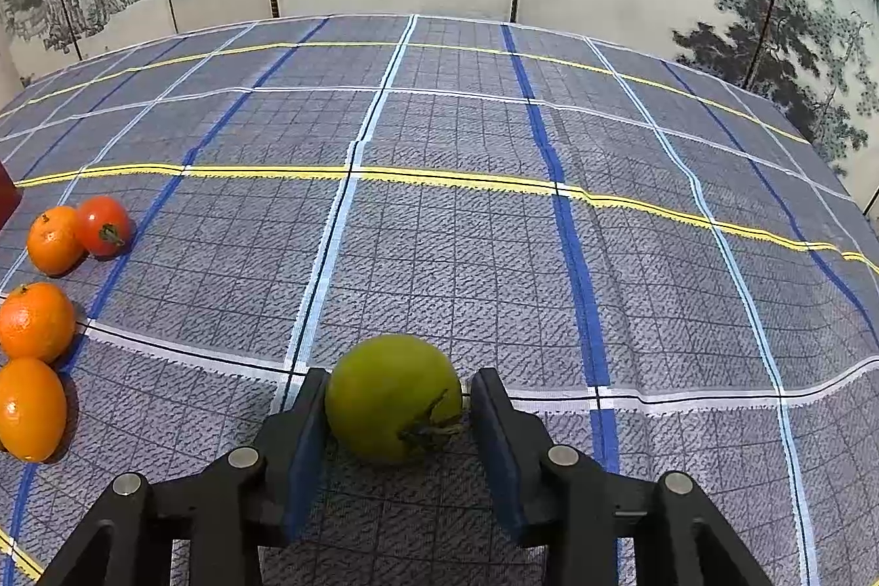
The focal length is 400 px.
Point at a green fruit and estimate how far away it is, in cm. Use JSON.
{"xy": [394, 392], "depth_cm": 9.7}
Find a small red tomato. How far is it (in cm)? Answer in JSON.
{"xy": [106, 230], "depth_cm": 15.4}
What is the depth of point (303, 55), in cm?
32.6
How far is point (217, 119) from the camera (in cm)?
25.0
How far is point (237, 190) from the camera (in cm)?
19.6
